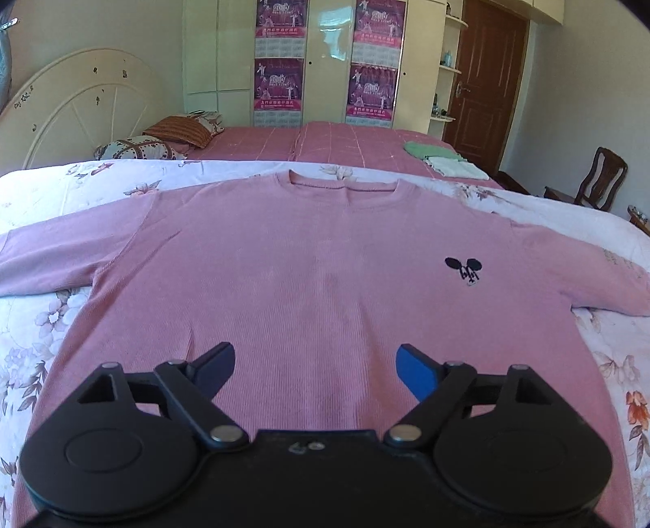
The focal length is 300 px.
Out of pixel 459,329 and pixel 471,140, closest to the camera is pixel 459,329.
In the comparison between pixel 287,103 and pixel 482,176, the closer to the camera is pixel 482,176.
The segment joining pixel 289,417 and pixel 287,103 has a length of 2.43 meters.
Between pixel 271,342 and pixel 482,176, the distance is 1.41 meters.
